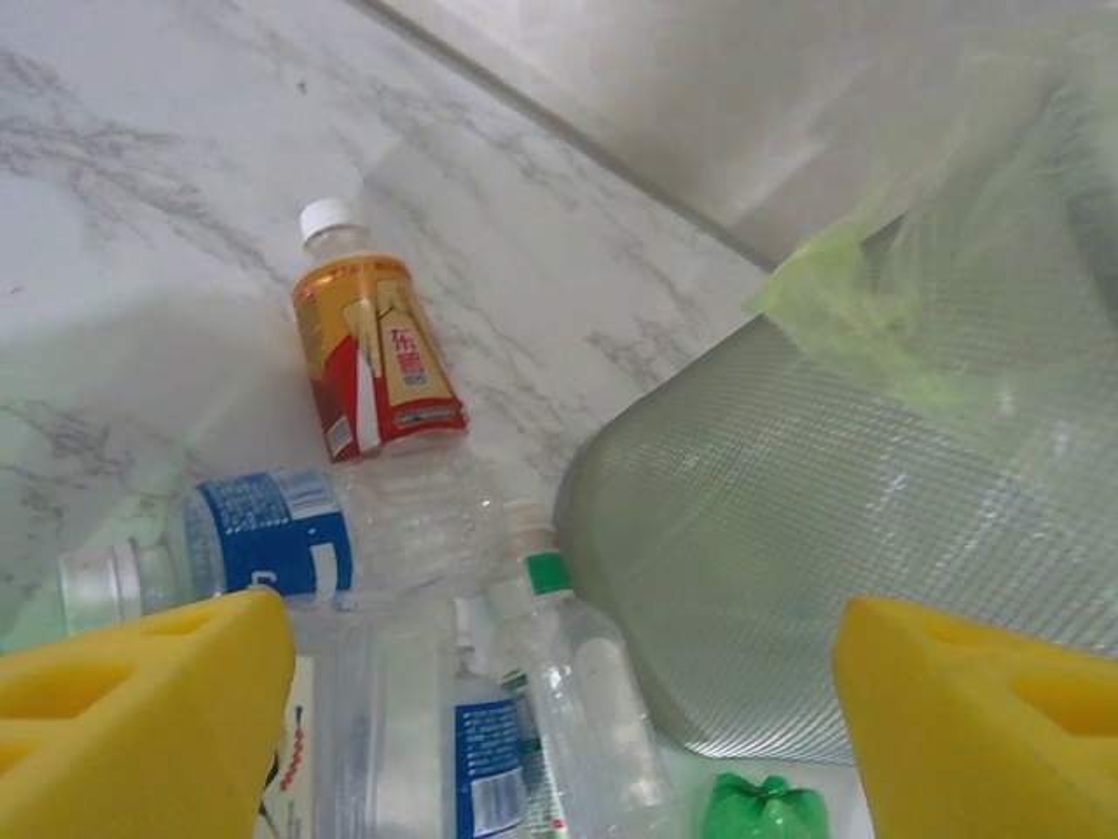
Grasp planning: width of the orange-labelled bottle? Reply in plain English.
Just about 2.2 inches.
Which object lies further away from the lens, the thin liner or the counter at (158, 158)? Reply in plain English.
I'd go with the counter.
